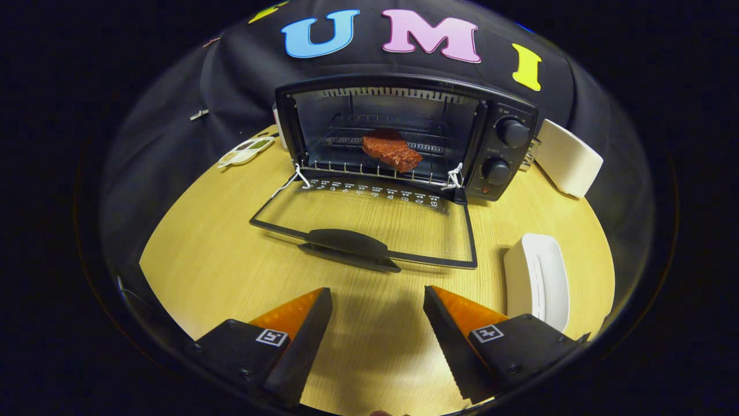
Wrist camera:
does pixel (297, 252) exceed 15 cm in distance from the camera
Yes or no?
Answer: Yes
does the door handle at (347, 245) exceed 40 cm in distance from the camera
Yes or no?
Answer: No
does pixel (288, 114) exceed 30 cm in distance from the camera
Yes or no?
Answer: No
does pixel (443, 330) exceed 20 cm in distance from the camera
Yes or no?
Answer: No
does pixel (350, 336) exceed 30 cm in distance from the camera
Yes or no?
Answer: No
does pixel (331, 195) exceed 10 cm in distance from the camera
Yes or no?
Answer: Yes
